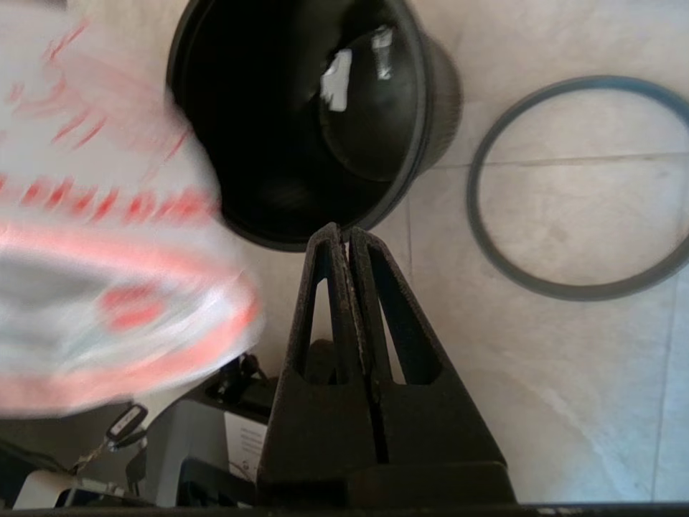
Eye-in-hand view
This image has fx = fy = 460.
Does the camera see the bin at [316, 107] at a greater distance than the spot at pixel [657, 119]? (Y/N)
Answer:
Y
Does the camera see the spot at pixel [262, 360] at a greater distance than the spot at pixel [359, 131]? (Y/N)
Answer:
Y
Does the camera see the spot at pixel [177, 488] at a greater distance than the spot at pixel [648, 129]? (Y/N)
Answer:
Y
